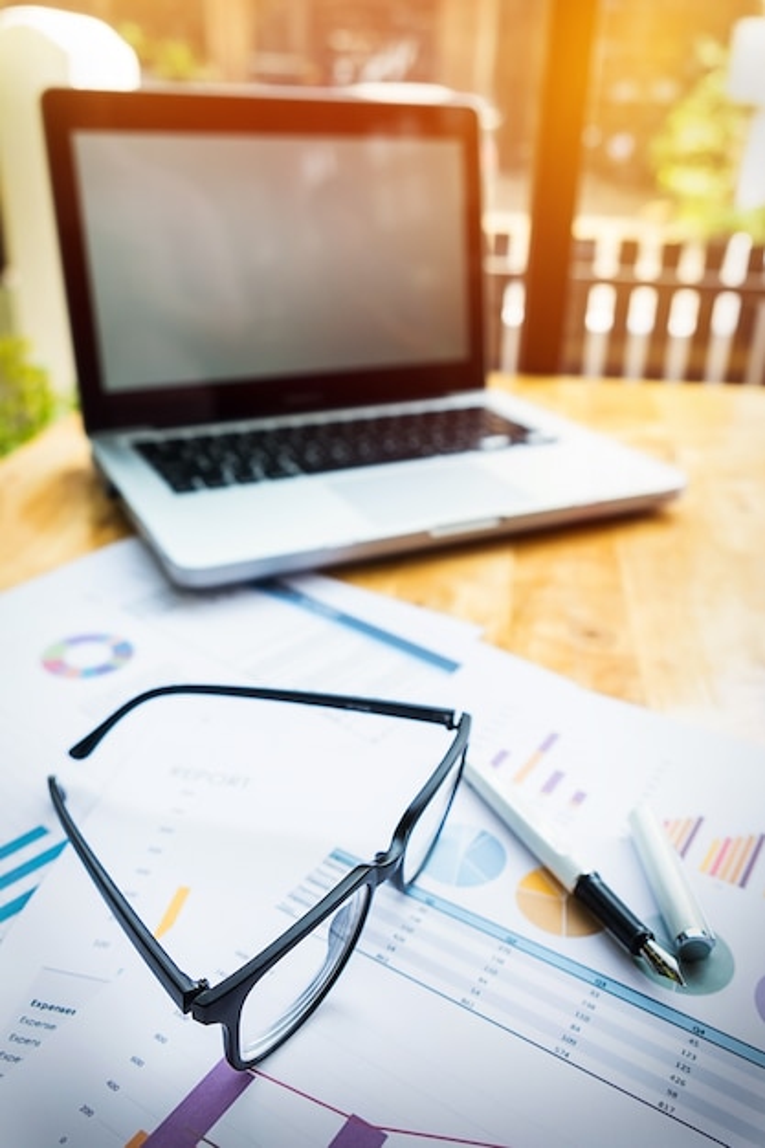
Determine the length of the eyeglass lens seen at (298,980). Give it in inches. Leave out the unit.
2.3

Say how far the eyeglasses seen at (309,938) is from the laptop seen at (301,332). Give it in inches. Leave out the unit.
16.0

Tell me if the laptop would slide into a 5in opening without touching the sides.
no

